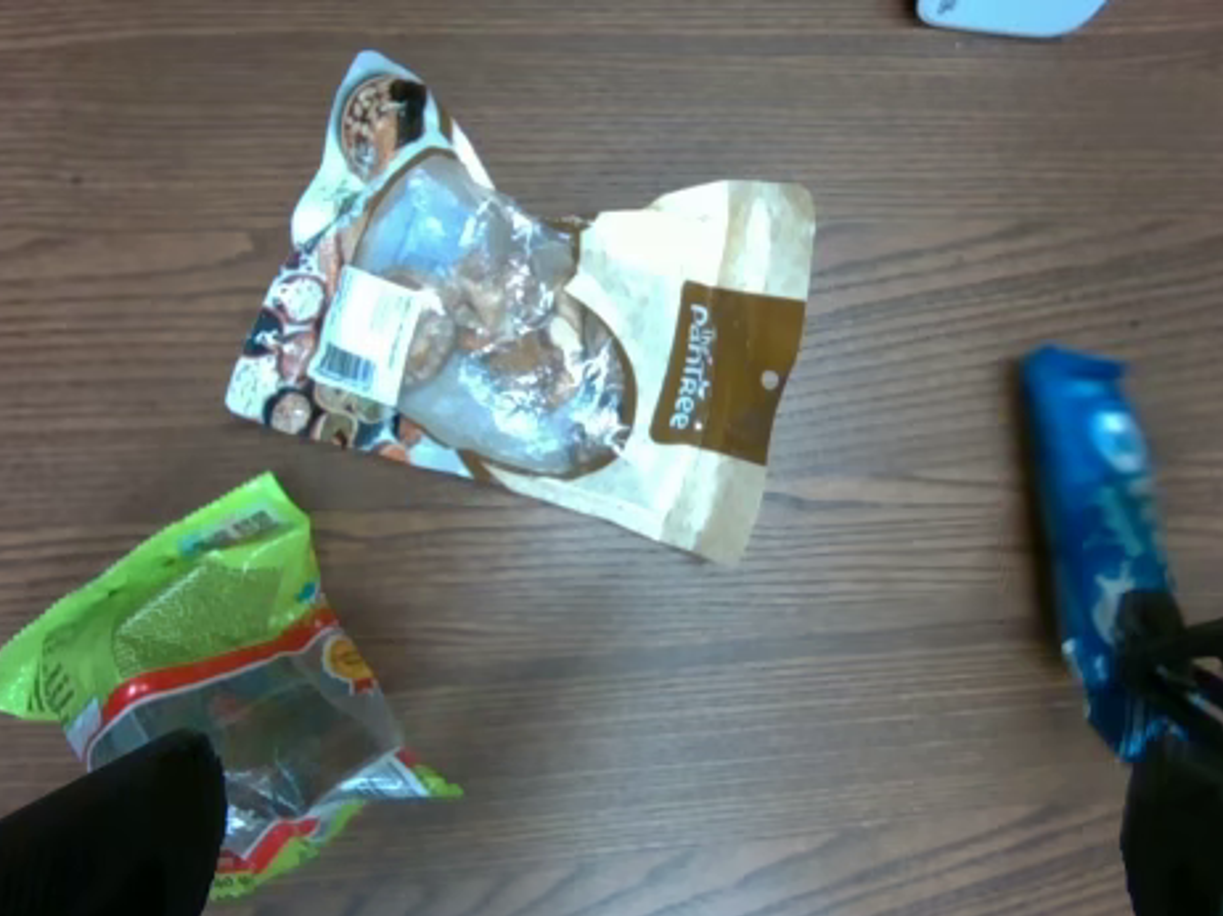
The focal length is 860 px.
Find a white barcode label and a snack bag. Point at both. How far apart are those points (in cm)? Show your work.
White barcode label: at (356, 366), depth ≈ 34.3 cm
Snack bag: at (549, 358), depth ≈ 35.5 cm
Difference across the image ≈ 7.6 cm
Depth difference = 35.5 − 34.3 = 1.2 cm
Straight-line distance = √(difference across the image² + depth difference²) = √(7.6² + 1.2²) = 7.7 cm
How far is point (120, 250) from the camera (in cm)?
35.9
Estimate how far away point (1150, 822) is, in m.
0.08
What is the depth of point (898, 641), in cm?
40.2
